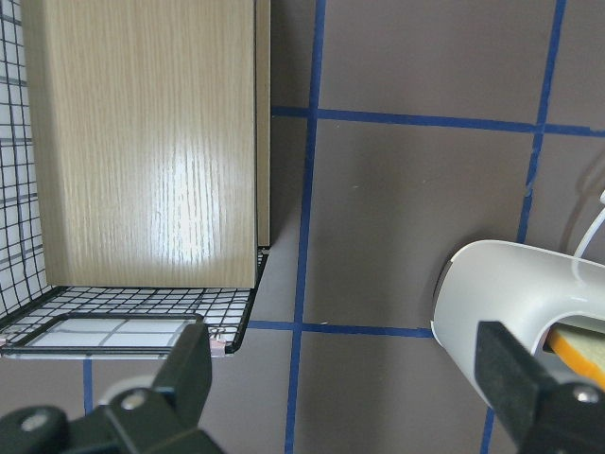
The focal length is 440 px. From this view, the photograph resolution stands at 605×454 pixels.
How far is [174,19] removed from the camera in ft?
1.18

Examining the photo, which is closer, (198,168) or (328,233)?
(198,168)

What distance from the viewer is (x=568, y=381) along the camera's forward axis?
0.359 feet

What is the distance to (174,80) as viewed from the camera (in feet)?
1.20

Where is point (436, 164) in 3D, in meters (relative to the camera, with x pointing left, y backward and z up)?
(-0.140, -0.474, 0.067)

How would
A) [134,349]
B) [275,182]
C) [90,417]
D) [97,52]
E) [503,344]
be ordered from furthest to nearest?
[275,182], [97,52], [134,349], [503,344], [90,417]

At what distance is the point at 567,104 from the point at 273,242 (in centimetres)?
35.0

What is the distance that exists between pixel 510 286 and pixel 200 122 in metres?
0.30

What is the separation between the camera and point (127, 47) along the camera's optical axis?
35.9cm

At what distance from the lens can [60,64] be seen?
0.36m

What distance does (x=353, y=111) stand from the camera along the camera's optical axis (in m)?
0.47

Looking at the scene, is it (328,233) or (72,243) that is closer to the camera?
(72,243)

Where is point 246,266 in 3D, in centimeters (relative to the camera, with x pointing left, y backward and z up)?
(5.5, -40.1, -3.7)

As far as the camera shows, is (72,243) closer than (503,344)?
No

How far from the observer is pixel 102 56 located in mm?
359

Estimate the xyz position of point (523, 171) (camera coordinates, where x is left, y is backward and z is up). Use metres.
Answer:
(-0.236, -0.476, 0.059)

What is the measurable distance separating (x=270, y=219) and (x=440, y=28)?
0.27 metres

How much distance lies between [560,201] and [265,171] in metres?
0.33

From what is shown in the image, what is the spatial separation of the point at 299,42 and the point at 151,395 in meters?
0.42

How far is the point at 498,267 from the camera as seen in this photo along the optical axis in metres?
0.40

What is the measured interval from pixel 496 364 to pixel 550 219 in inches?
16.24

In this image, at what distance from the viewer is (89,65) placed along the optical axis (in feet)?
1.18

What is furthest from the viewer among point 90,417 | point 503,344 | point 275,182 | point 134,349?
point 275,182
